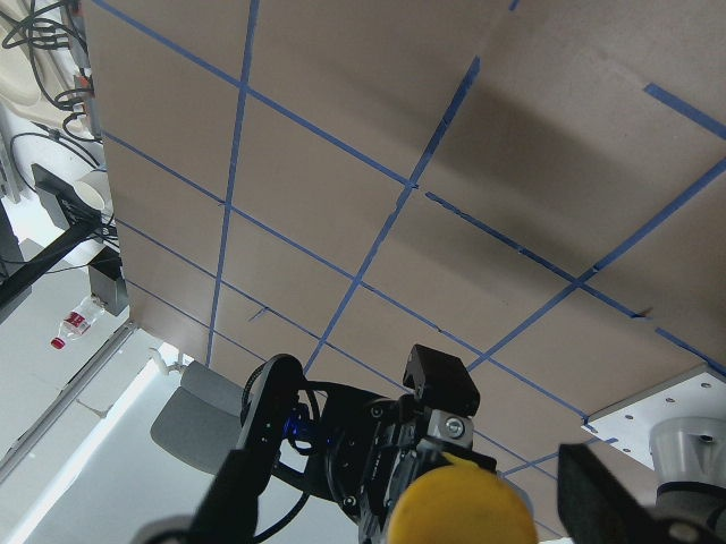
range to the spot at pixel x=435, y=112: 56 cm
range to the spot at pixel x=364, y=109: 59 cm
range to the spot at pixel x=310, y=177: 71 cm
